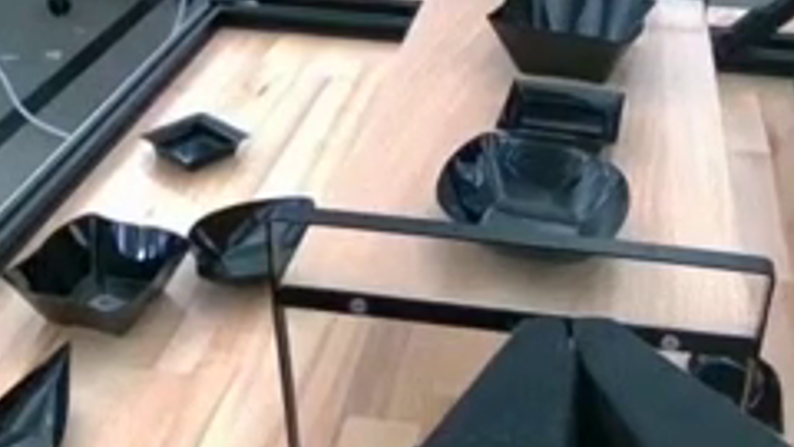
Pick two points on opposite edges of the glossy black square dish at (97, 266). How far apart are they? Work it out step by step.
True size: about 8.2 cm
Opposite edges: (48, 320), (142, 226)
Size in the image = sqrt((142 - 48)^2 + (320 - 226)^2) = 133 px
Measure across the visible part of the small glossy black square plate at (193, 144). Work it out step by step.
True size: about 6.2 cm
Opposite edges: (160, 155), (234, 126)
Size in the image = sqrt((234 - 160)^2 + (155 - 126)^2) = 79 px
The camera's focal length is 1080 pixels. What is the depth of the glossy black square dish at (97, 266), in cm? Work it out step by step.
Depth = focal length * true size / size in the image = 1080 * 8.2 / 133 = 66.6 cm
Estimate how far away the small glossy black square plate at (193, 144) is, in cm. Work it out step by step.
Depth = focal length * true size / size in the image = 1080 * 6.2 / 79 = 84.8 cm
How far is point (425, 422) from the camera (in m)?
0.590
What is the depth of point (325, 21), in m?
1.072
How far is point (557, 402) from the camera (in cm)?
8.4
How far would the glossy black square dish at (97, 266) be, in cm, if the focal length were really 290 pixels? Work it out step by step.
Depth = focal length * true size / size in the image = 290 * 8.2 / 133 = 17.9 cm
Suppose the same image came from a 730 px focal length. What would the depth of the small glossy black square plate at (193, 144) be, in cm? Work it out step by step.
Depth = focal length * true size / size in the image = 730 * 6.2 / 79 = 57.3 cm
